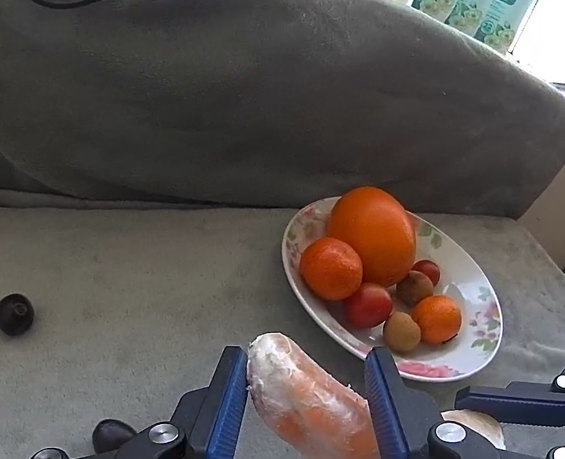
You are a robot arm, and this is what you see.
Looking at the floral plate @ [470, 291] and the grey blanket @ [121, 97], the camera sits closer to the grey blanket.
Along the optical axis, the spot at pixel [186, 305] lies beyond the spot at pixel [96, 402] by 6.6 cm.
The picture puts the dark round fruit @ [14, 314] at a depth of 18.1 cm.
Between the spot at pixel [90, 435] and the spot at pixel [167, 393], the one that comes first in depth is the spot at pixel [90, 435].
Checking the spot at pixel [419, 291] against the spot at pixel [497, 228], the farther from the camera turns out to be the spot at pixel [497, 228].
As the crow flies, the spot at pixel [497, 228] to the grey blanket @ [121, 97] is 44.2 cm.
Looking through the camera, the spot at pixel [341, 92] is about 28.6 cm away.
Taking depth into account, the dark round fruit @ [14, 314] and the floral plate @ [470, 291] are 32.9 cm apart.
